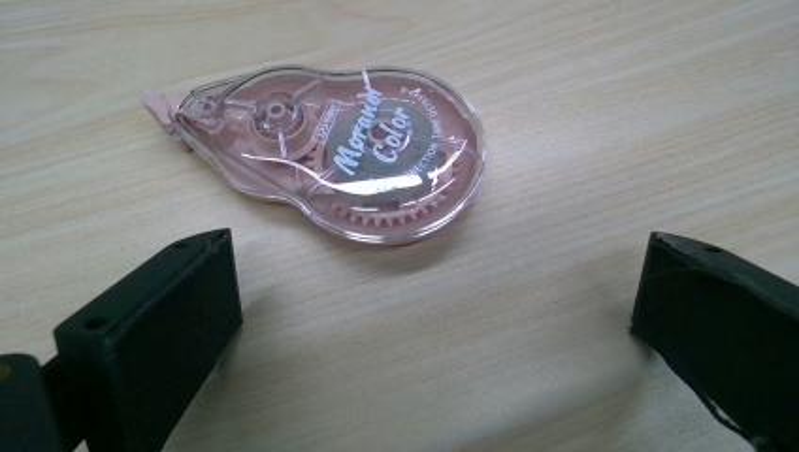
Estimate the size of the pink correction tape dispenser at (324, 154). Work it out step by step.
True size ≈ 7.8 cm
Edge pixels: (195, 152), (484, 158)
Size in pixels = √((484 - 195)² + (158 - 152)²) = 289 px
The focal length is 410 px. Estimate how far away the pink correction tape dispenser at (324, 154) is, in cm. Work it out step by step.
Distance = focal length × true size / size in pixels = 410 × 7.8 / 289 = 11.1 cm
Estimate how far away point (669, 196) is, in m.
0.11
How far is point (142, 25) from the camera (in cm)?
14.5
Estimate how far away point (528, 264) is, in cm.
10.2
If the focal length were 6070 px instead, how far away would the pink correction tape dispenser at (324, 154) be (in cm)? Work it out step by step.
Distance = focal length × true size / size in pixels = 6070 × 7.8 / 289 = 163.8 cm
